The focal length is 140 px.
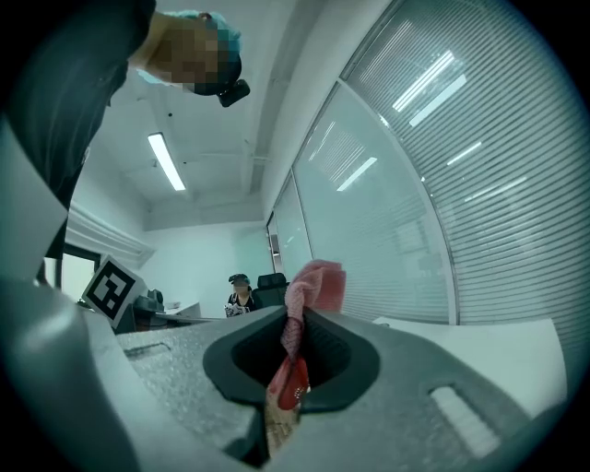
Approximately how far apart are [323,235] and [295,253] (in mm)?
703

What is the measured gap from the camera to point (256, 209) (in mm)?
3627

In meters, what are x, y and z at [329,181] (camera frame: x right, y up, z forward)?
(0.261, 0.447, 1.080)

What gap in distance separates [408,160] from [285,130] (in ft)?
6.122

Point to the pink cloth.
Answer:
[315,284]

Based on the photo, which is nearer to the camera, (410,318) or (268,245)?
(410,318)

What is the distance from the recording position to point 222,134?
77.11 inches

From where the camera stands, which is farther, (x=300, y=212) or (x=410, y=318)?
(x=300, y=212)

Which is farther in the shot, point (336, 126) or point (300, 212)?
point (300, 212)

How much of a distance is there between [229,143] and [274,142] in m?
0.866

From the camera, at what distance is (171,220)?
2754mm

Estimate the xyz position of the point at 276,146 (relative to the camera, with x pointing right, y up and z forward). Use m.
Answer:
(-0.383, 1.582, 2.192)

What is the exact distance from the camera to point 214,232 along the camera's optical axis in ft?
10.041

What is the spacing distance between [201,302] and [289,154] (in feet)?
10.910

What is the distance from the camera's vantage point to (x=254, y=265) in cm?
315.7

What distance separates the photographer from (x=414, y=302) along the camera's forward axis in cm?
52.0

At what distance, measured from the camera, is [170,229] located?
268.8cm

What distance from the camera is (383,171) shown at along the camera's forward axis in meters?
0.636
